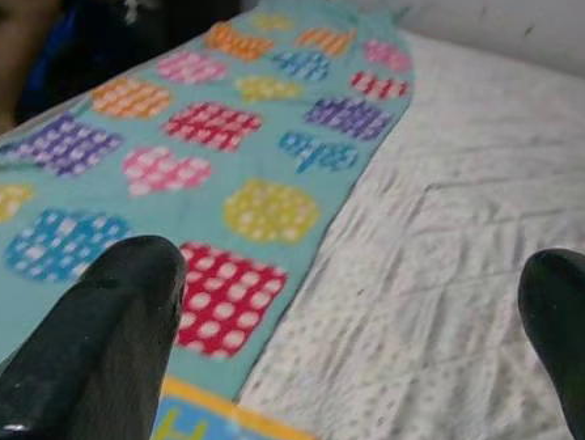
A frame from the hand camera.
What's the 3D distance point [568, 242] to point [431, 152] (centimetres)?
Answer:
Approximately 26.6 centimetres
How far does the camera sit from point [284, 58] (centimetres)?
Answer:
Approximately 110.6 centimetres
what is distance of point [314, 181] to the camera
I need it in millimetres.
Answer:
Approximately 772 millimetres
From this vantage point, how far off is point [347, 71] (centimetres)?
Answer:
Approximately 109.9 centimetres
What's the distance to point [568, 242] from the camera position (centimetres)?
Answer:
Approximately 71.5 centimetres
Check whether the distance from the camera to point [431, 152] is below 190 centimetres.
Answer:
Yep
